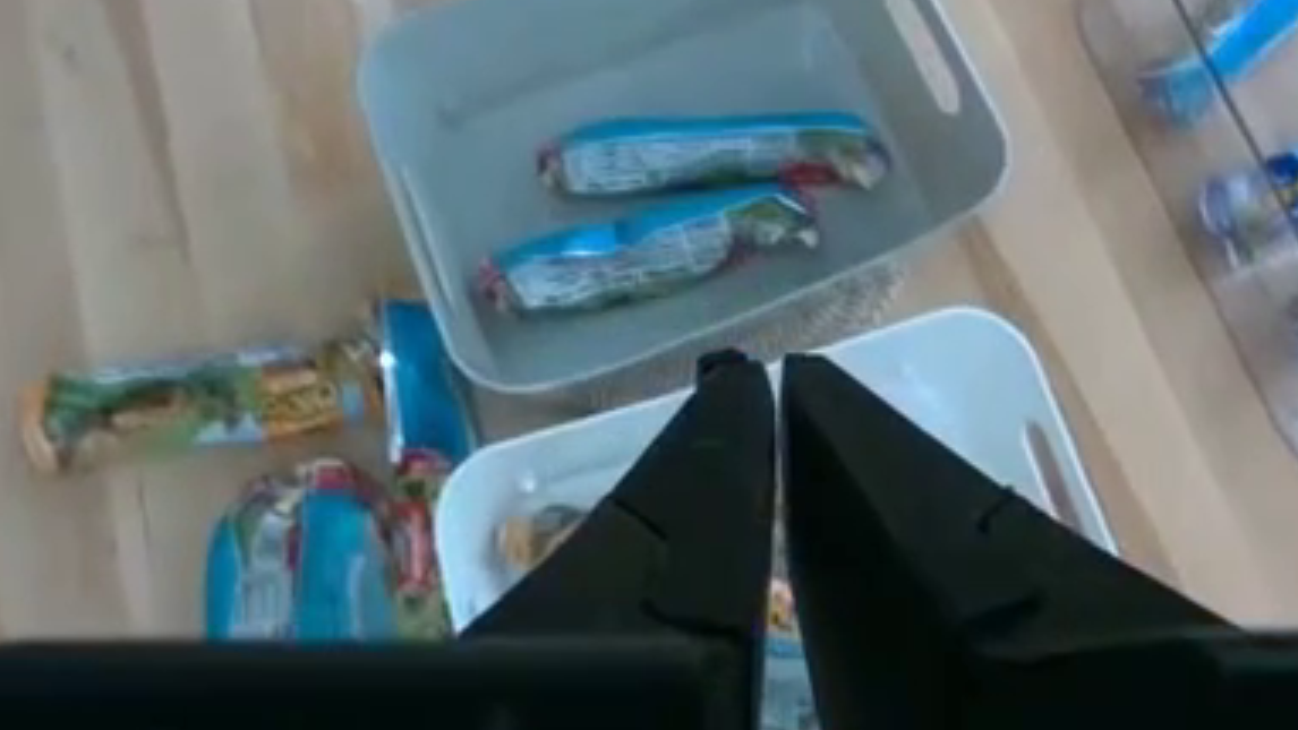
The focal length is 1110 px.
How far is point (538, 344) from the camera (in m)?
0.41
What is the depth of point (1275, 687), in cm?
3.5
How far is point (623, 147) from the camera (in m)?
0.42
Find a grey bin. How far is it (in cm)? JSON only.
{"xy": [715, 15], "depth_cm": 45.3}
